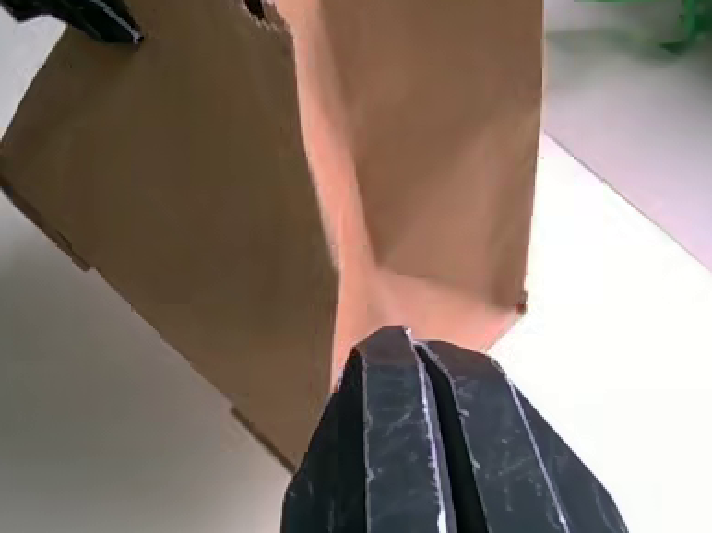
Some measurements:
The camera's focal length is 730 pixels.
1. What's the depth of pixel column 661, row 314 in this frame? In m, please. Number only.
0.297
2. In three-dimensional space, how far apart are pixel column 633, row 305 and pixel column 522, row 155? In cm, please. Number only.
12.2
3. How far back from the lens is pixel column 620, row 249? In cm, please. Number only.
32.8
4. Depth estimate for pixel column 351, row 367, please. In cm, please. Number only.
7.9
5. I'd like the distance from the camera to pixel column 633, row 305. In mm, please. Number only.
301
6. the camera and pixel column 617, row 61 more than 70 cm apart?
no
